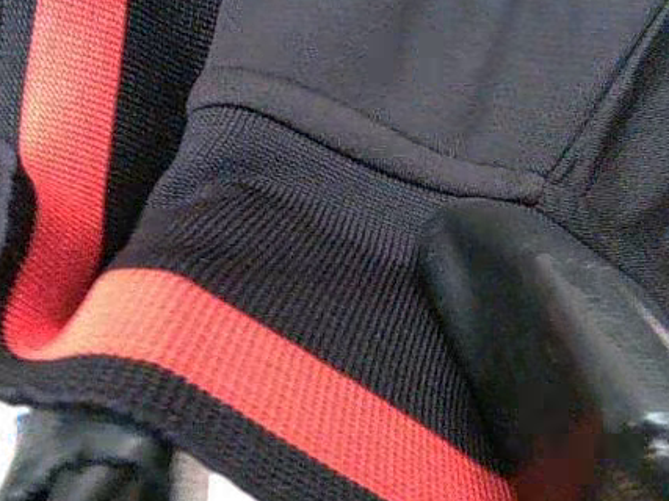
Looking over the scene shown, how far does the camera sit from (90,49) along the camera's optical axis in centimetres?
9.3

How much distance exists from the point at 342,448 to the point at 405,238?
0.129 feet

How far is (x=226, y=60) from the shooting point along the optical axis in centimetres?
10.6

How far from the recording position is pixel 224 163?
0.10 meters

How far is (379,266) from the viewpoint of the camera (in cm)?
9.3

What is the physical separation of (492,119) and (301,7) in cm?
3.7

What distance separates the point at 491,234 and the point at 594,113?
0.04 metres

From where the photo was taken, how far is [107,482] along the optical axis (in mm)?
77

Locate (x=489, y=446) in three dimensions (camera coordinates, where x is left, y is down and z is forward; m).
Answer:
(-0.018, 0.023, 0.076)

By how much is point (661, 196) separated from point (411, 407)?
0.07m

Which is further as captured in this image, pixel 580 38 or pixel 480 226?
pixel 580 38

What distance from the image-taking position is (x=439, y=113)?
10.8cm

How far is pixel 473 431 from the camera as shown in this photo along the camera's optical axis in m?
0.08

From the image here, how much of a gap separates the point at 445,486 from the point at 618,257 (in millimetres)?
53

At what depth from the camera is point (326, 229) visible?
0.309 feet

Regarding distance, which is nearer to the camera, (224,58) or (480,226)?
(480,226)

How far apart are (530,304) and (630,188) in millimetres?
54

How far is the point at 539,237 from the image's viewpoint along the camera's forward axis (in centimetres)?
7.4

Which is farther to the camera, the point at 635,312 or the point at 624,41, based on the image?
the point at 624,41

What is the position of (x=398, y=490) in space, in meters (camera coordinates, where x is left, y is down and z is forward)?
(-0.007, 0.026, 0.069)

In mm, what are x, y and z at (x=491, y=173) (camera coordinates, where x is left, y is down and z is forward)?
(-26, -13, 106)
